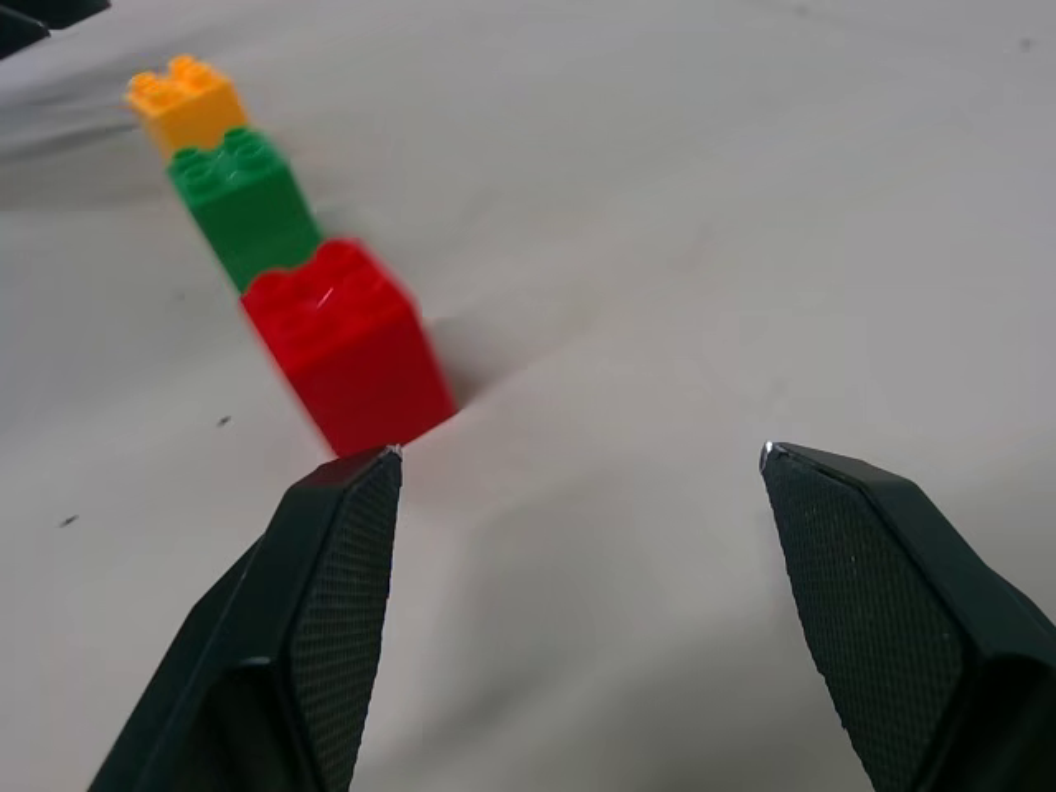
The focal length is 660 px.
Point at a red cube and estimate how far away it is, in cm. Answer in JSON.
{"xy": [339, 325], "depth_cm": 13.1}
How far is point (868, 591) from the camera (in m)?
0.072
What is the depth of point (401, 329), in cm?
13.5
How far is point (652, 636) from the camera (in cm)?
11.0
